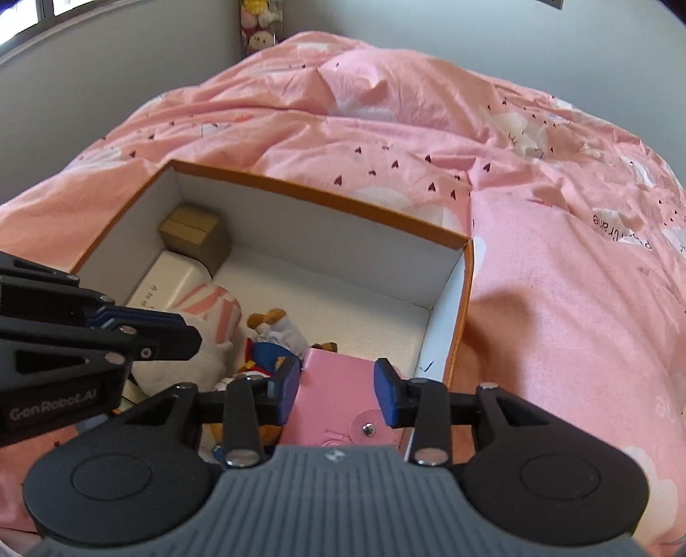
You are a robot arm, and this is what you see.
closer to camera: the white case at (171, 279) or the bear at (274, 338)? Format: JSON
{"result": "bear"}

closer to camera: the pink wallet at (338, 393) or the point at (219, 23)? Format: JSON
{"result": "pink wallet at (338, 393)"}

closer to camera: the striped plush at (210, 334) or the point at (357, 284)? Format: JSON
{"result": "striped plush at (210, 334)"}

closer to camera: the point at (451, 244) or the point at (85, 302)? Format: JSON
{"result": "point at (85, 302)"}

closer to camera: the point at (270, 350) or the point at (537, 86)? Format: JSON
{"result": "point at (270, 350)"}

